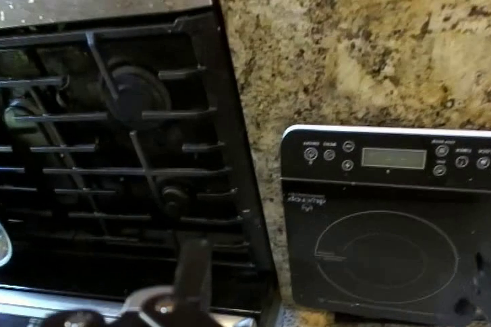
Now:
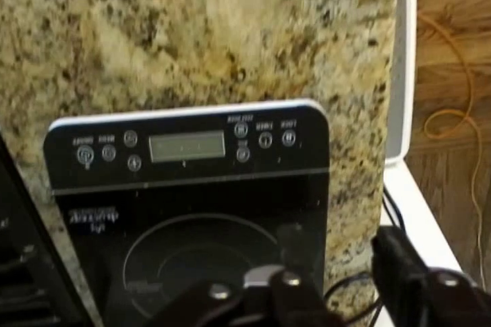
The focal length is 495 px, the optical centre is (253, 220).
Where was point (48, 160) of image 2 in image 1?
[282, 154]
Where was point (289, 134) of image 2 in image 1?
[484, 159]
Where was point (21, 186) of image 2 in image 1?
[250, 164]
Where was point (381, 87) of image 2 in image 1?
out of view
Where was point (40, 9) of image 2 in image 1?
[299, 42]
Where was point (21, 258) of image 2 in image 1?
[239, 217]
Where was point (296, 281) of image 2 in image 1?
on the gripper
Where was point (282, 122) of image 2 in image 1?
[480, 149]
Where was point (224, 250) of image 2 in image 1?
[403, 241]
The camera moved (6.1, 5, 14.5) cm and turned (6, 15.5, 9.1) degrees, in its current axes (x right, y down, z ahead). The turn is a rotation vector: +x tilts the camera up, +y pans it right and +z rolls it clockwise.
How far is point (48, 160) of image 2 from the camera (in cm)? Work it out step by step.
Same point in image 1: (282, 154)
Lens distortion: small
With the camera's turn undone = (282, 154) rotated by (-6, -15.5, -9.1) degrees = (140, 212)
Disparity in x = 140 - 48 = 92 px
Pixels from centre = 140 - 253 = -113 px
Depth = (focal length × move right - pixels from centre × move ahead) / disparity = (495 × 6.1 - (-113) × 14.5) / 92 = (3019.5 - (-1638.5)) / 92 = 4658 / 92 = 50.6 cm
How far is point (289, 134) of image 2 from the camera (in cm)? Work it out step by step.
Same point in image 1: (484, 159)
Lens distortion: small
With the camera's turn undone = (484, 159) rotated by (-6, -15.5, -9.1) degrees = (328, 191)
Disparity in y = 191 - 134 = 57 px
Pixels from centre = 191 - 220 = -29 px
Depth = (focal length × move down - pixels from centre × move ahead) / disparity = (495 × 5 - (-29) × 14.5) / 57 = (2475 - (-420.5)) / 57 = 2895.5 / 57 = 50.8 cm
